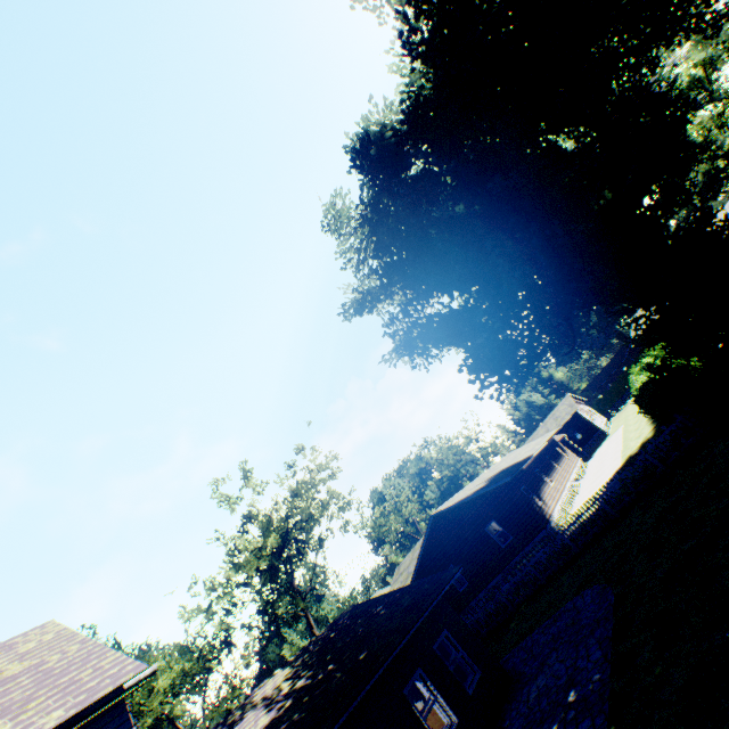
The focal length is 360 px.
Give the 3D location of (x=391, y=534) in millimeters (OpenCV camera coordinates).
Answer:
(5200, 33083, 70812)

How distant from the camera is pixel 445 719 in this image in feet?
37.1

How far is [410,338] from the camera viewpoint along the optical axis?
96.0 feet

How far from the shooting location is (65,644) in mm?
10078

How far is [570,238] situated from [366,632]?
23.1m

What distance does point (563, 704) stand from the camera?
895cm

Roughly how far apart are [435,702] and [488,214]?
74.6 ft

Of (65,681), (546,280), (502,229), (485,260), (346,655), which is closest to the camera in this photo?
(65,681)

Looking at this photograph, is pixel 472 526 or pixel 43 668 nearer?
pixel 43 668

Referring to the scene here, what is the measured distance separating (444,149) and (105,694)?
2418 cm

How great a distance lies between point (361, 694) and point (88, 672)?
20.9 feet

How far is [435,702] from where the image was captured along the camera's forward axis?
11.5 meters

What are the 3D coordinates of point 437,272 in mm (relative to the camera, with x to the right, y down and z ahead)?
(5348, -6674, 26531)

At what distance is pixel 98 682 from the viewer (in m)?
7.88

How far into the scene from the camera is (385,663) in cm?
976

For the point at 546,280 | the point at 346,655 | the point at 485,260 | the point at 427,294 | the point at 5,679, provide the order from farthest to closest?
the point at 427,294
the point at 485,260
the point at 546,280
the point at 346,655
the point at 5,679

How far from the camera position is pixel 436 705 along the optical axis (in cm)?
1147

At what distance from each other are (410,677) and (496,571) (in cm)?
1613

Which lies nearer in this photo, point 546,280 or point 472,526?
point 546,280

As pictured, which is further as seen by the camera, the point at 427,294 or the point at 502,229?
the point at 427,294

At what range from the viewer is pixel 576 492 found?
30516 mm

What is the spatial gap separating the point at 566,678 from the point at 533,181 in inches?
925

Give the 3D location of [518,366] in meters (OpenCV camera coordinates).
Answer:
(11.09, 0.12, 26.19)
